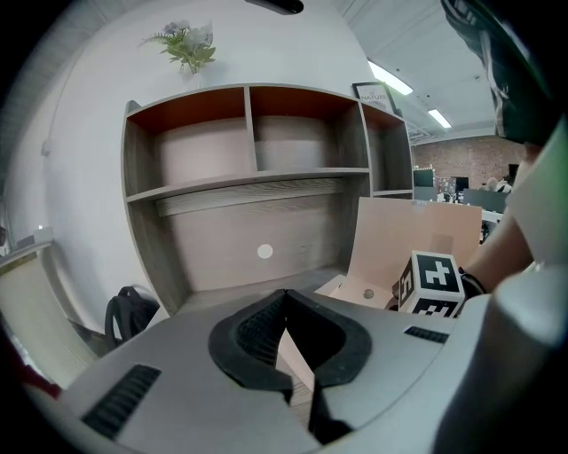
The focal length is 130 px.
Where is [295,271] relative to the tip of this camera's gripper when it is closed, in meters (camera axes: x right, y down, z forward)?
(0.034, 0.115, 0.368)

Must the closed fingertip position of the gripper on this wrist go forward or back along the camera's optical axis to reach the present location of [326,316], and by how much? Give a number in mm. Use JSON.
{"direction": "back", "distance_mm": 46}

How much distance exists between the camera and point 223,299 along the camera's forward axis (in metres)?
0.373

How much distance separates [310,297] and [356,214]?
398mm

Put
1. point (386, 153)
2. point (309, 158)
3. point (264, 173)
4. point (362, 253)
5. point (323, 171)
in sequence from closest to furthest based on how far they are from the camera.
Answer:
point (264, 173) → point (323, 171) → point (362, 253) → point (309, 158) → point (386, 153)

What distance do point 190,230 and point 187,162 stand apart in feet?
0.680

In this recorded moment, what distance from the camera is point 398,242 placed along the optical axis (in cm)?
28.5

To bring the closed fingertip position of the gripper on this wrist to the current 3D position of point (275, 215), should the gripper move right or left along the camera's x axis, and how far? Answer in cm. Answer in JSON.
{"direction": "left", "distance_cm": 3.3}

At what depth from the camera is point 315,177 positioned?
38.7 centimetres

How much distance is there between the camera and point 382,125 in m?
0.404

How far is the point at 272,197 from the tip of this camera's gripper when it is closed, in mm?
319

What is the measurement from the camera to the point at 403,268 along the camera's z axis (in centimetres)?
27.2

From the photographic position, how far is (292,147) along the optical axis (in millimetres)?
395

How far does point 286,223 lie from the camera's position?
0.431 metres

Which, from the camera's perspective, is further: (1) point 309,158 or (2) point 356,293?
(1) point 309,158

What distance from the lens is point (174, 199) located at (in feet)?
1.063

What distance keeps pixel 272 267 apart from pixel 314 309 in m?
0.398

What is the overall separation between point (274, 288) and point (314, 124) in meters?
0.573

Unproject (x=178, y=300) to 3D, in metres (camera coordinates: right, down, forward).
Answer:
(-0.331, 0.235, 0.331)

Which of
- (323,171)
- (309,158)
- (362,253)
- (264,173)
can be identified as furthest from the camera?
(309,158)

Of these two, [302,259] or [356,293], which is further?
[302,259]

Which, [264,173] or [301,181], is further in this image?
[301,181]

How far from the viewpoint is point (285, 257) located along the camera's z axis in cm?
45.8

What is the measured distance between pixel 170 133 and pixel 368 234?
67.3 cm

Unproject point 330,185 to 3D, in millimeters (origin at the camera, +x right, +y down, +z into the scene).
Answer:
(158, -136, 429)

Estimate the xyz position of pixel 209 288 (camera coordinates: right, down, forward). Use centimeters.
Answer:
(-26.1, 22.0, 41.3)

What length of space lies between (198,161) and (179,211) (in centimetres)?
15.7
